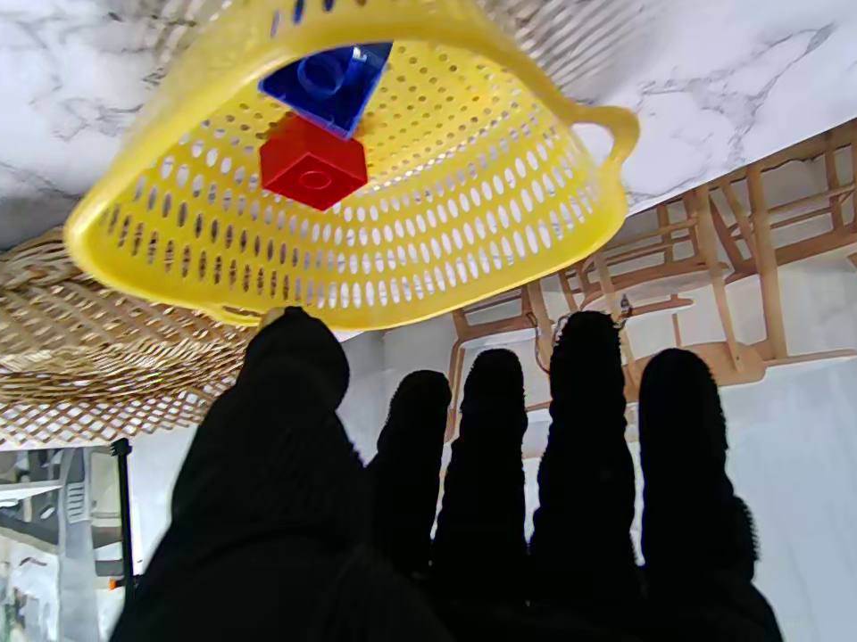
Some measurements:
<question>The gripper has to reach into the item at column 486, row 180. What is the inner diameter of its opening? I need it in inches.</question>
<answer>6.6</answer>
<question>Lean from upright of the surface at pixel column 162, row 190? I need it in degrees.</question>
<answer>19</answer>
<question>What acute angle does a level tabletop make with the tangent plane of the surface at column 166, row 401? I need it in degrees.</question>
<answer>60</answer>
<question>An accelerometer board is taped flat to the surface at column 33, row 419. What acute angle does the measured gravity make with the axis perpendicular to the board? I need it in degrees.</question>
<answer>50</answer>
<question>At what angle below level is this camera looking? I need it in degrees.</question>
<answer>18</answer>
